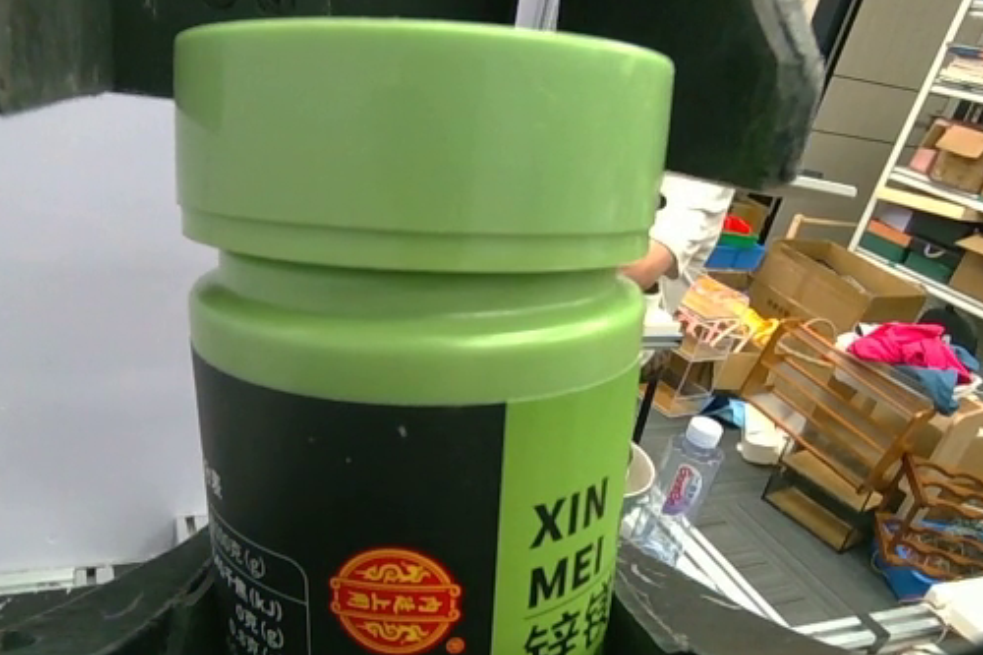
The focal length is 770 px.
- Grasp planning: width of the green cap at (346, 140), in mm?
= 18
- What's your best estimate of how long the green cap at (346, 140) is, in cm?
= 4.6
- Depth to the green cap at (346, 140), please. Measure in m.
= 0.060
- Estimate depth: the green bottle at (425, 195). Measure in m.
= 0.061
